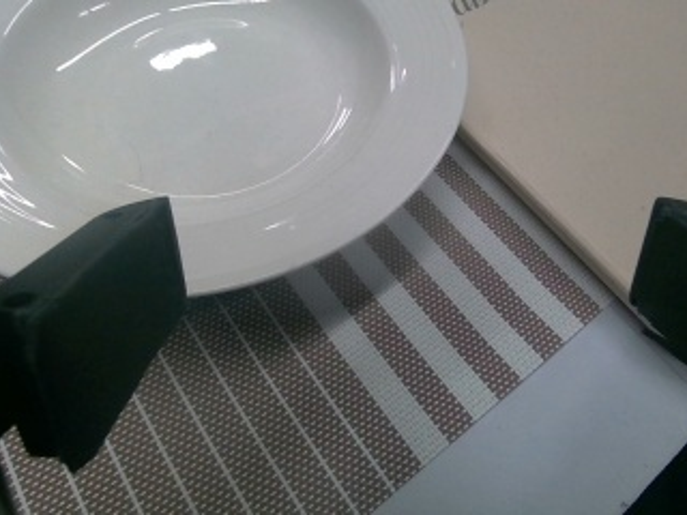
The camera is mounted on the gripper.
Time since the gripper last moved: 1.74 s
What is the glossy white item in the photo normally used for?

Serving food

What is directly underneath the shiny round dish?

It rests on a woven mat with brown and pale stripes.

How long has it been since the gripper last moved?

1.74 seconds

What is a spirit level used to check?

It checks whether a surface is perfectly horizontal or vertical.

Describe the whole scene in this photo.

A glossy white dish with a wide rim sits on a brown and pale striped mat, with a flat beige item to its right. The dark fingers of a gripper reach in from the left and right edges, and part of a plain pale surface shows at the lower right.

Is the surface at [550, 269] set back farther from the camera than the surface at [630, 101]?

No.

